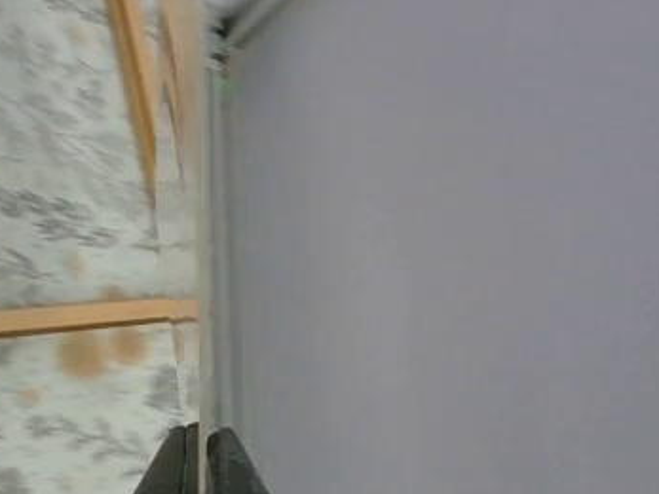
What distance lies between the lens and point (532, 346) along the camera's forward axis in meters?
0.522

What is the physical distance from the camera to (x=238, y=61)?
0.825 m

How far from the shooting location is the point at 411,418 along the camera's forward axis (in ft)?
1.905

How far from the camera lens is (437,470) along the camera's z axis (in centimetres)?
55.5

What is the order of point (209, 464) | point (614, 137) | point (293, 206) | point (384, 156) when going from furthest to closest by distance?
point (293, 206) > point (384, 156) > point (614, 137) > point (209, 464)

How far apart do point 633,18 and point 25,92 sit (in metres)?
0.418

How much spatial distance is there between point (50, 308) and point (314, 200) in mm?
250

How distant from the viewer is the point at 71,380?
56.5 centimetres

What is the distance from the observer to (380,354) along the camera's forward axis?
24.15 inches

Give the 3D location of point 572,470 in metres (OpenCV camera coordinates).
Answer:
(0.138, 0.129, 0.485)

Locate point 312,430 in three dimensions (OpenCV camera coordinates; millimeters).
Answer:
(-14, 147, 652)

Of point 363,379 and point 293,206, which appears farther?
point 293,206

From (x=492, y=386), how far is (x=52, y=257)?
323mm

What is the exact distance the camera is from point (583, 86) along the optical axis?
0.534 meters

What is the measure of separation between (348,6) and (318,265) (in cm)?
21.7

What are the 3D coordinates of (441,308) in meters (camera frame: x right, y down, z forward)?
(0.075, 0.044, 0.582)

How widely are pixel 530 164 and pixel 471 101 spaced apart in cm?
7.2

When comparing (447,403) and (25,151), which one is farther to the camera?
(25,151)

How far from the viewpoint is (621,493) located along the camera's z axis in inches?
18.16

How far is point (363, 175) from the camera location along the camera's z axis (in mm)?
665

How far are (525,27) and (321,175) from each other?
201mm

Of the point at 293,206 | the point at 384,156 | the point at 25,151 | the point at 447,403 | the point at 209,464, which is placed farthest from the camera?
the point at 293,206

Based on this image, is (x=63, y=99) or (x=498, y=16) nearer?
(x=498, y=16)
